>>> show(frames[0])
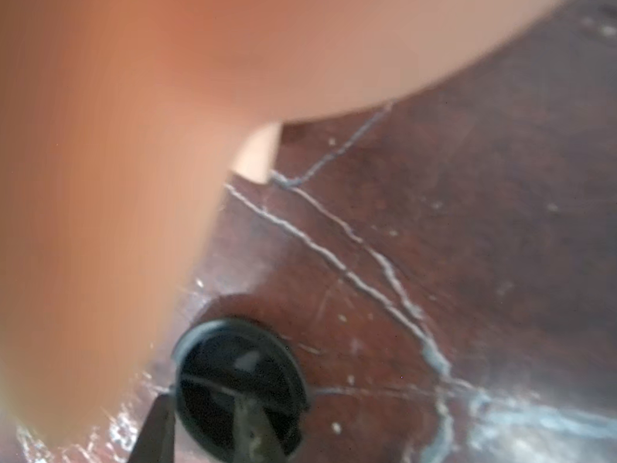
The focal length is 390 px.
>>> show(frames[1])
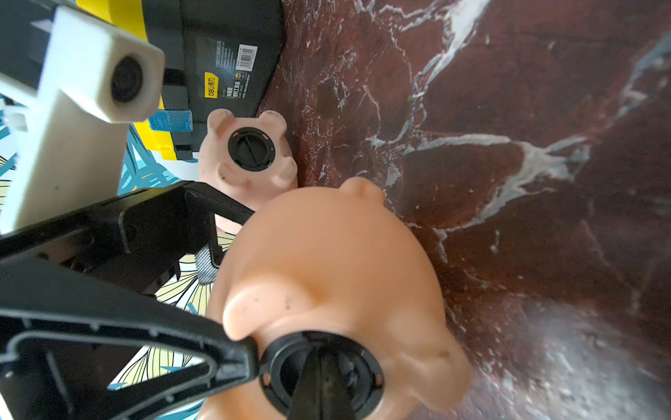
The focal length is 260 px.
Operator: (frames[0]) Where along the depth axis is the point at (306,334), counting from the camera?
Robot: About 10.1 centimetres.
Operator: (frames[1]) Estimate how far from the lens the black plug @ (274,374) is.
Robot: 8.5 centimetres or so.
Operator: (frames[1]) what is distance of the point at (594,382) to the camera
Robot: Roughly 8.5 centimetres from the viewpoint.
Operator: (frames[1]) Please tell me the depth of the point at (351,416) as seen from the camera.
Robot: I'd estimate 6.5 centimetres.
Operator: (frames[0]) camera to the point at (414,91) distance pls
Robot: Around 8.8 centimetres.
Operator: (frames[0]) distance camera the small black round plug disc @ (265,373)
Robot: Roughly 10.2 centimetres from the viewpoint.
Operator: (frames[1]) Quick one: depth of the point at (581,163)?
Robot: It's about 8.5 centimetres away.
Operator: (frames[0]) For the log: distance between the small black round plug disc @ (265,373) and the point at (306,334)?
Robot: Just about 1.4 centimetres.
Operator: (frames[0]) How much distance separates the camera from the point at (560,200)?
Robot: It's about 8.9 centimetres away.
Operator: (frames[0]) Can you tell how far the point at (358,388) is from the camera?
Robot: Roughly 10.1 centimetres from the viewpoint.
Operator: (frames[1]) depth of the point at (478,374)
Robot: The camera is 11.9 centimetres from the point at (478,374).
